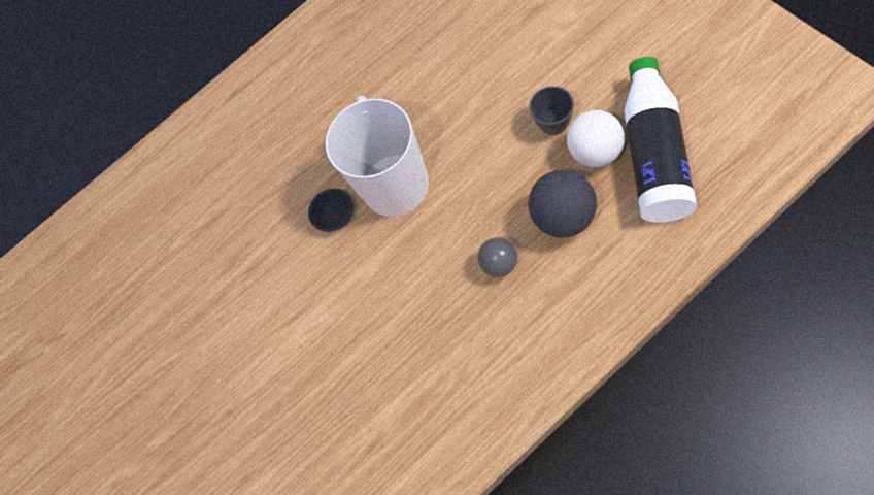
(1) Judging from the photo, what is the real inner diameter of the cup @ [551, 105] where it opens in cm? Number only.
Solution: 4
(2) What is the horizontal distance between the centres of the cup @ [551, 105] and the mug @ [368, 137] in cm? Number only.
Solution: 18
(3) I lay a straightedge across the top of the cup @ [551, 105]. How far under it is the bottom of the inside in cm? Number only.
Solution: 3
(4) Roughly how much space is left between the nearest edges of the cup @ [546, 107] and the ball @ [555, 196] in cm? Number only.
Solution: 6
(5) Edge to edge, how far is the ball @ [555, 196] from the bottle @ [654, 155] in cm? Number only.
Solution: 4
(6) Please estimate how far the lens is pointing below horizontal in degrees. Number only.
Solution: 65
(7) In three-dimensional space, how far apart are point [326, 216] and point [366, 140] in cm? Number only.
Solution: 9
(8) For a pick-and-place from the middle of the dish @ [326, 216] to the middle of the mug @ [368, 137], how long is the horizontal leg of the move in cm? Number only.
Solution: 7
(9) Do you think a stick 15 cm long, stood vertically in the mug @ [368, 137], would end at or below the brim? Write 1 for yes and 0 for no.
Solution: 0
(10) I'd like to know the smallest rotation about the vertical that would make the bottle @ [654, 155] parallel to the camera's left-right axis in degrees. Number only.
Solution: 87
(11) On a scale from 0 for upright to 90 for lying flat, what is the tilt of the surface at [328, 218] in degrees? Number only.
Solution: 90
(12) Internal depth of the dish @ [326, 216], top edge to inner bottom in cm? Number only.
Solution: 1
